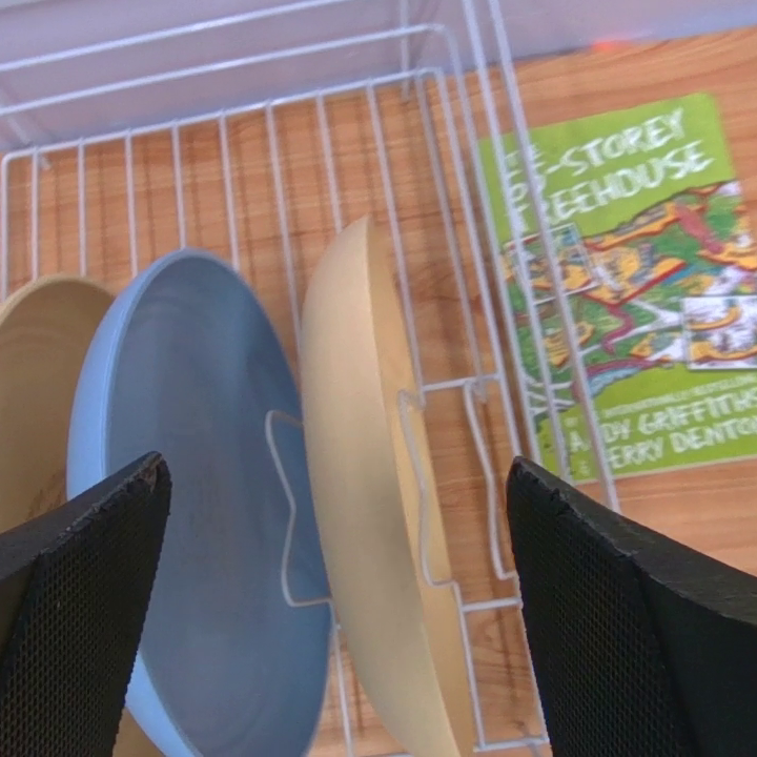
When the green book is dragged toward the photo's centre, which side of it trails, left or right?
Right

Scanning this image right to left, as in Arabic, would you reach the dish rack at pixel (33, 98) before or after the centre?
After

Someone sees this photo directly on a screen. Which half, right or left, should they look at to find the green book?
Right

